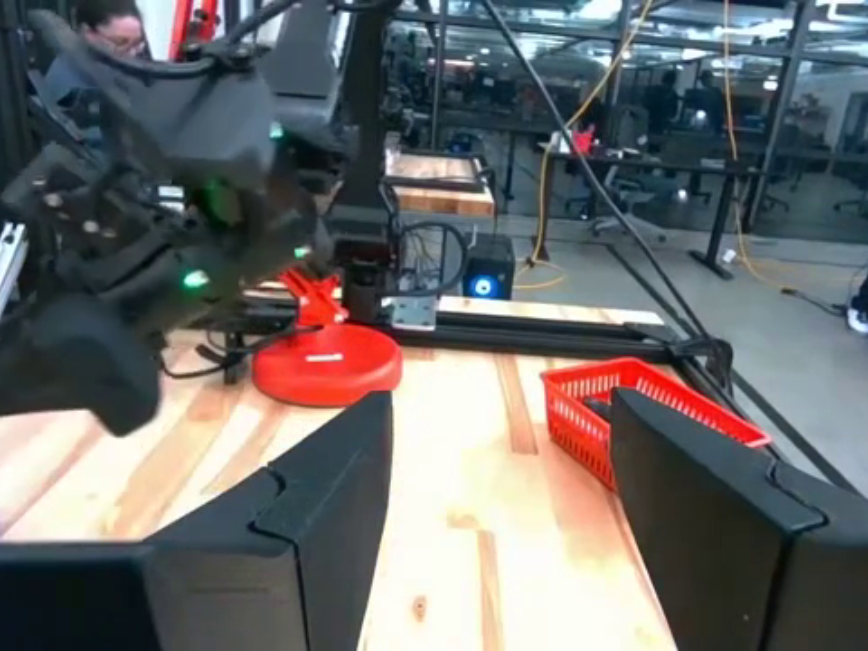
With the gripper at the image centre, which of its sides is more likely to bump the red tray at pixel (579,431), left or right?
right
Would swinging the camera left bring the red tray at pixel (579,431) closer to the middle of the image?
no
